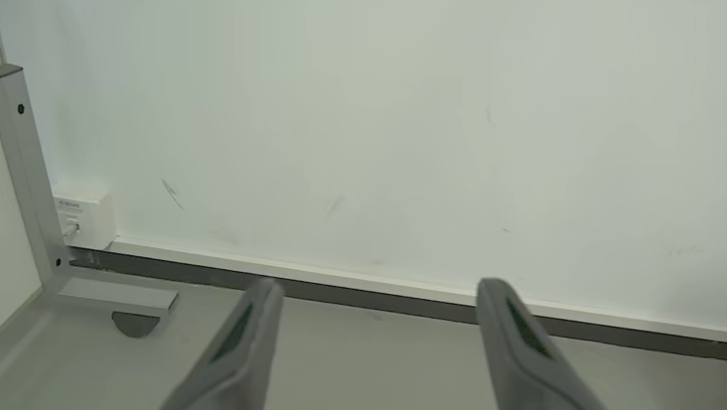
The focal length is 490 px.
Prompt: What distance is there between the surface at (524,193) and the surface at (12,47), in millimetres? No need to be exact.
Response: Around 787 millimeters

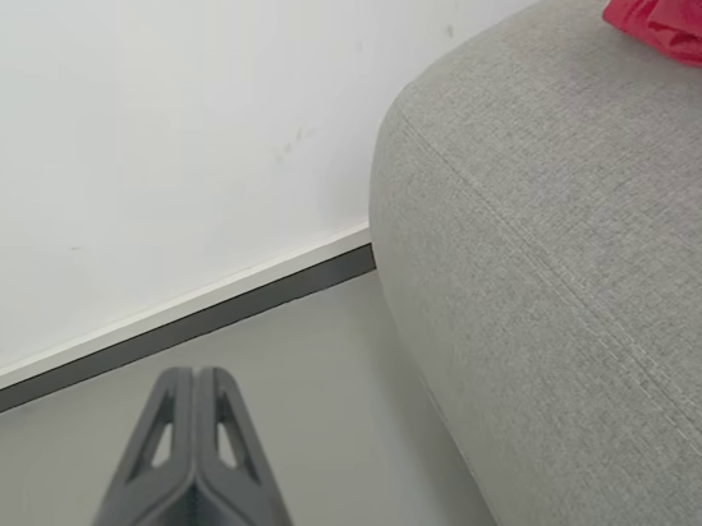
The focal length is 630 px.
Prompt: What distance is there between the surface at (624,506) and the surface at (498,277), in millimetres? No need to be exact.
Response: Around 121 millimeters

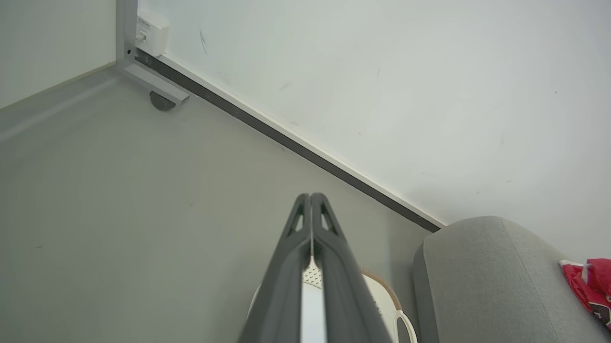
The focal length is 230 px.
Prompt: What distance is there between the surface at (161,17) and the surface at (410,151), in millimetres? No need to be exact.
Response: Around 858 millimeters

